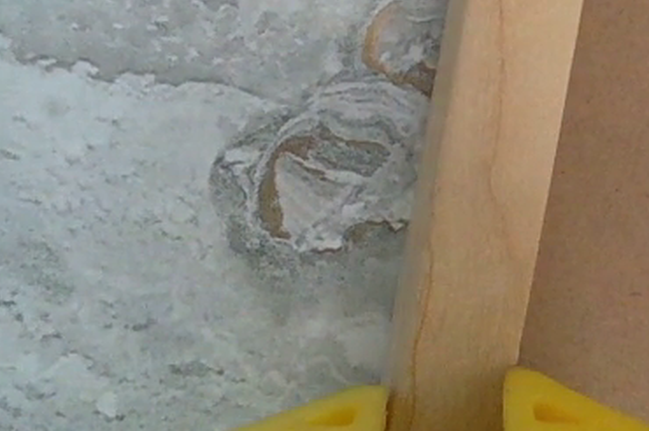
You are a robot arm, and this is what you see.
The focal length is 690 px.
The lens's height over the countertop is 9.9 cm.
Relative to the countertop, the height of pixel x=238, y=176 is 0.0 cm.
